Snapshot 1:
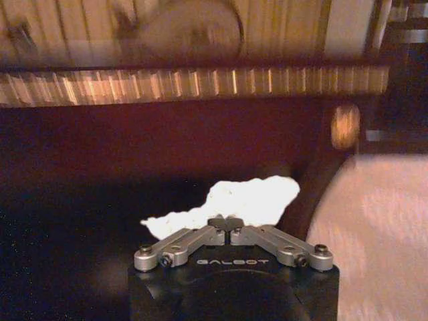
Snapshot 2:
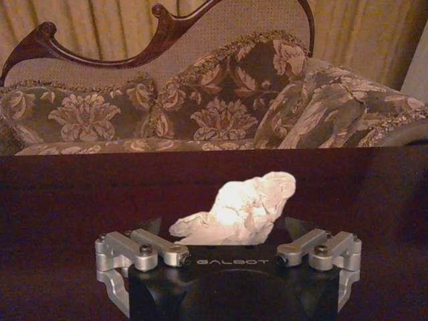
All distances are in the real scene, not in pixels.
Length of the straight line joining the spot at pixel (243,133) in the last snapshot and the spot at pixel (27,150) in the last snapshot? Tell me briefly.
Estimated: 99 cm.

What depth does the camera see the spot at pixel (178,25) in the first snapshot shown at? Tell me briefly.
I'd say 165 cm.

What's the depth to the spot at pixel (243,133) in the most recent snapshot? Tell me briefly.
124 cm from the camera.

